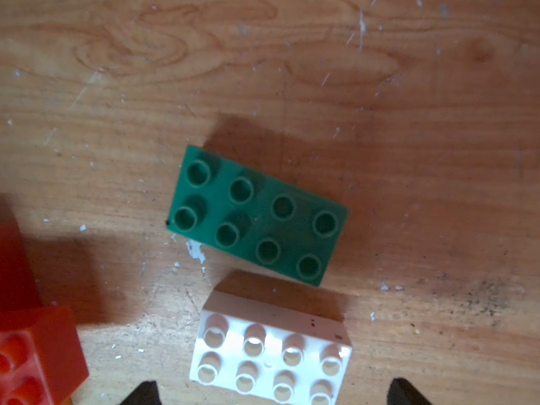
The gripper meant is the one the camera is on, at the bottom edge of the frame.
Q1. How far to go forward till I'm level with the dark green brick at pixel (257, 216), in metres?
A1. Roughly 0.036 metres ahead of the tips.

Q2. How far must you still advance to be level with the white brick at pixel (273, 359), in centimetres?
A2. I'd say 2.2 centimetres.

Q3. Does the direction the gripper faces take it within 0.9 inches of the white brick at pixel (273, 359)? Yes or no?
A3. yes

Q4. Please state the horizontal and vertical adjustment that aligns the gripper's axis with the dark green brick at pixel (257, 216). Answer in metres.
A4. Shift 0.008 metres left and 0.046 metres up.

